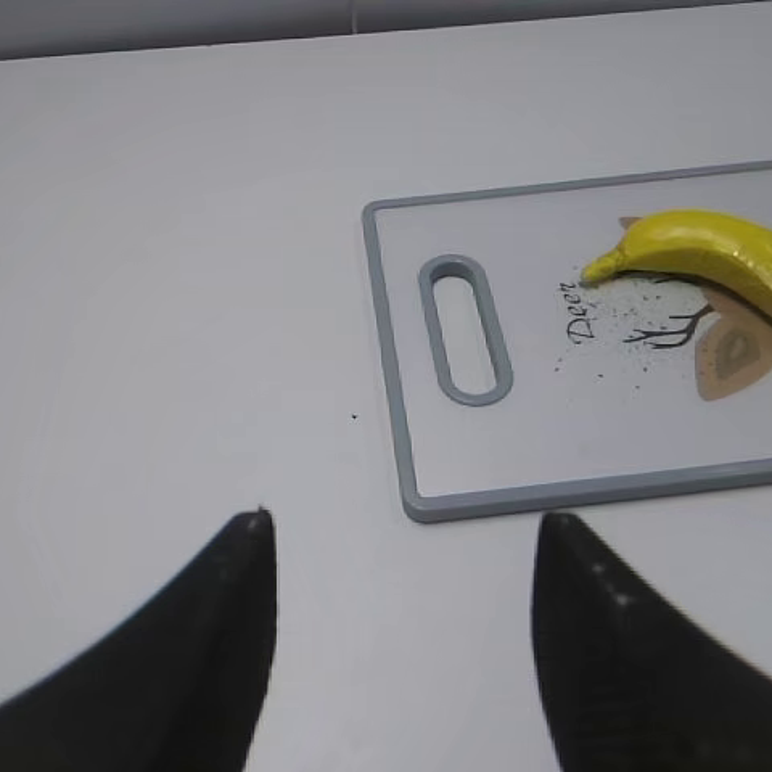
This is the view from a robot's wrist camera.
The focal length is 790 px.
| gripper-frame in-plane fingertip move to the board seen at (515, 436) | 6 cm right, then 9 cm down |
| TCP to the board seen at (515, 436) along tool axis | 24 cm |
